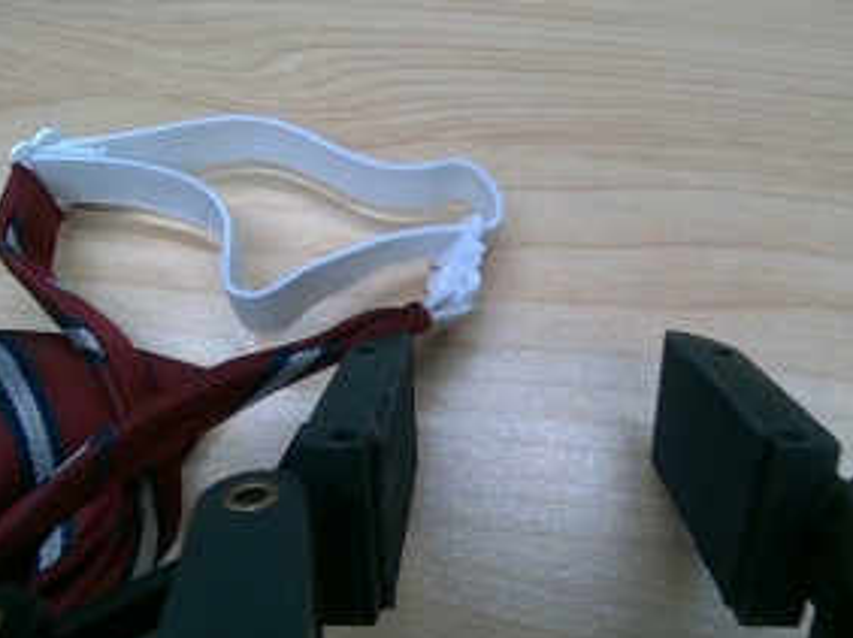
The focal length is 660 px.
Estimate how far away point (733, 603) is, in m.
0.075
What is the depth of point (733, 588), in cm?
7.4
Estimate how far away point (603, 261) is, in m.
0.133
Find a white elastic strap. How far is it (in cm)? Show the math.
Location: (122, 170)
Edge pixels: (41, 176), (479, 270)
Size in pixels = √((479 − 41)² + (270 − 176)²) = 448 px
Physical size ≈ 8.9 cm
Distance = focal length × physical size ÷ size in pixels = 660 × 8.9 ÷ 448 = 13.1 cm
